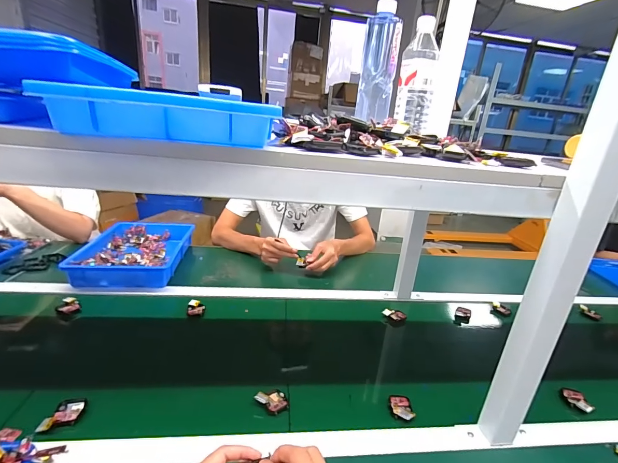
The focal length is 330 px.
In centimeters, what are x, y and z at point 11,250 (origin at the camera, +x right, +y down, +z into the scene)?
(-78.5, 5.2, 91.2)

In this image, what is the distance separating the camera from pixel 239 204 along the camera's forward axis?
3.940ft

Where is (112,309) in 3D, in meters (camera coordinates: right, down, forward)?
(-0.447, 0.179, 0.772)

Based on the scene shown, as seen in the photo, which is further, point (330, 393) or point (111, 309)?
point (111, 309)

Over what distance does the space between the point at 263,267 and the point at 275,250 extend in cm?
12.0

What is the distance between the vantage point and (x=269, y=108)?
1.129 ft

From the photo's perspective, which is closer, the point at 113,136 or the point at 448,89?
the point at 113,136

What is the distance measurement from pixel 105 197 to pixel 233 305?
78.74 inches

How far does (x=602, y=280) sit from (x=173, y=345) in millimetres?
1505

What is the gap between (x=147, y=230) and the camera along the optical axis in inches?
43.00

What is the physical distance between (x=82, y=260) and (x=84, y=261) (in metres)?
0.018

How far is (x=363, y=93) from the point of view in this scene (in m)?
0.600

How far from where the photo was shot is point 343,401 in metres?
0.563

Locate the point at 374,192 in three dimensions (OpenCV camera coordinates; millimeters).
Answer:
(77, -45, 391)

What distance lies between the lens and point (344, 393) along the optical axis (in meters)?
0.571

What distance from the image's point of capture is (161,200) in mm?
2572

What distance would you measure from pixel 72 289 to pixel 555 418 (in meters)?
1.083

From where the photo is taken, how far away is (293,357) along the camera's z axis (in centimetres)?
121.9

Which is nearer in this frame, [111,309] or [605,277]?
[111,309]

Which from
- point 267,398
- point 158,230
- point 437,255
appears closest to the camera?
point 267,398

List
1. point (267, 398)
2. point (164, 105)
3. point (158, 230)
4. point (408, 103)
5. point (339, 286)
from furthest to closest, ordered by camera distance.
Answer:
point (339, 286), point (158, 230), point (408, 103), point (267, 398), point (164, 105)

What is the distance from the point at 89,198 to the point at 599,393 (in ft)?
6.132

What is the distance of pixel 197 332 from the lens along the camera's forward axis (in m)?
1.150
